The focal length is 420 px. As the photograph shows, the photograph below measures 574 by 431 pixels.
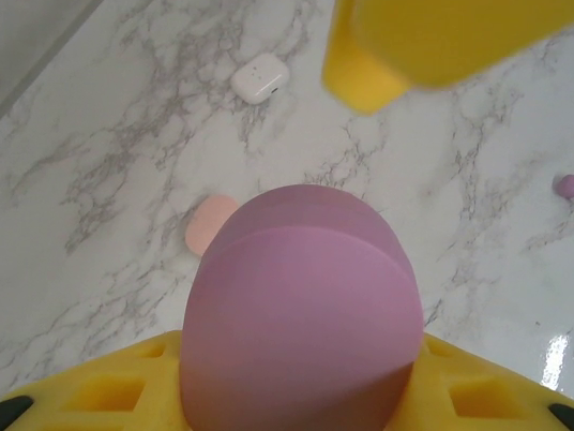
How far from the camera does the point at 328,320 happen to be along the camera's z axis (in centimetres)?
6.4

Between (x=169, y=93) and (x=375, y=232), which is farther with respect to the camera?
(x=169, y=93)

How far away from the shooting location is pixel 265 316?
6.4cm

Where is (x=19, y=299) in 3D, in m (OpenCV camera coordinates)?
(-0.245, 0.077, 0.378)

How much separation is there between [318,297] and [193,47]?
1.597ft

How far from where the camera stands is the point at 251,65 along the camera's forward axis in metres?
0.446

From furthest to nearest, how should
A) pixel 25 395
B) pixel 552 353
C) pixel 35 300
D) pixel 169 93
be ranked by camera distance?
pixel 169 93, pixel 35 300, pixel 552 353, pixel 25 395

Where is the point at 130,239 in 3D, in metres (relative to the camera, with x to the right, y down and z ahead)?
(-0.149, 0.023, 0.396)

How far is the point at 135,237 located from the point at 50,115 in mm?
189

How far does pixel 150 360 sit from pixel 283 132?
380mm

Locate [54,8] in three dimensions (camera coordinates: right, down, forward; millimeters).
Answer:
(-285, -253, 514)

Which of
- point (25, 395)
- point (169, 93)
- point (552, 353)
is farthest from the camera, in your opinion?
point (169, 93)

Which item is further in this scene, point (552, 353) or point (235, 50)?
point (235, 50)

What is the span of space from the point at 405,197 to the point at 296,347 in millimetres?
351

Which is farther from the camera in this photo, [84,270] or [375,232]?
[84,270]

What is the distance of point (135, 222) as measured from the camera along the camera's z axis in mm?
403

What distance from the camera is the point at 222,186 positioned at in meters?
0.413

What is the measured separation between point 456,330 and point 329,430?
1.015ft

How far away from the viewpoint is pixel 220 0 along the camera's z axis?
519mm

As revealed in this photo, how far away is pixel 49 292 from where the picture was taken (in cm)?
37.9

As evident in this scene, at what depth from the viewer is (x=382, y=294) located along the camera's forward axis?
6.4cm

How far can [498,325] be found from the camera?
1.129 feet

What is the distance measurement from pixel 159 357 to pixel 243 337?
0.018m
